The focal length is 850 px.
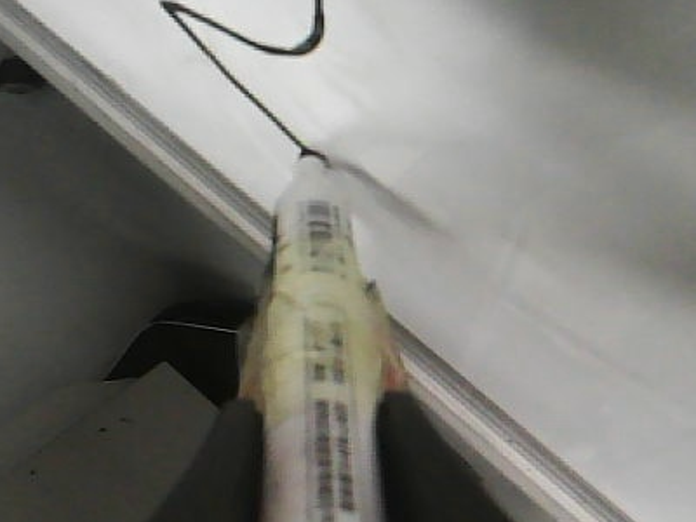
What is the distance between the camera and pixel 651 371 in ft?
0.489

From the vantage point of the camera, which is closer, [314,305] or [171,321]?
[314,305]

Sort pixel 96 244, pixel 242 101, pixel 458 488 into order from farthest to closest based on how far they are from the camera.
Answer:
pixel 96 244, pixel 242 101, pixel 458 488

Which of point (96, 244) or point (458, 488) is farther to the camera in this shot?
point (96, 244)

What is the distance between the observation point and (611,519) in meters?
0.199

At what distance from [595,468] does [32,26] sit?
0.188 metres

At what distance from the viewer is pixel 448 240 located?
166 millimetres

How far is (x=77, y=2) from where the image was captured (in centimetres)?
20.7

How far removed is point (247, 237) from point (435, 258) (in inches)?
2.66

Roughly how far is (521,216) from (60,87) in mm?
156

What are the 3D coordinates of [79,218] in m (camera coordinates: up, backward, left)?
(0.061, -1.219, 0.387)

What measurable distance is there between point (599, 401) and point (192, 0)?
0.370 ft

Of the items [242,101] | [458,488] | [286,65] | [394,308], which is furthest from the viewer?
[394,308]

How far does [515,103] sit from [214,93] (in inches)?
3.41

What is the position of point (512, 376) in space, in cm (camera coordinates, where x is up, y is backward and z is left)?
(-2.5, -18.7, -3.6)

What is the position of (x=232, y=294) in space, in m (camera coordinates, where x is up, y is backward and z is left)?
(-0.046, -1.159, 0.158)

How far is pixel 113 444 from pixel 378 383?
2.430 feet

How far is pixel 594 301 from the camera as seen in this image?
0.146 m

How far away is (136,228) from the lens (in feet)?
3.914

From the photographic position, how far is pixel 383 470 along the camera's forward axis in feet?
0.328

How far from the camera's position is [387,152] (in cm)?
15.8

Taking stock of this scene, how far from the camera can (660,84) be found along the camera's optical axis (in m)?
0.104

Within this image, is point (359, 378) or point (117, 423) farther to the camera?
point (117, 423)
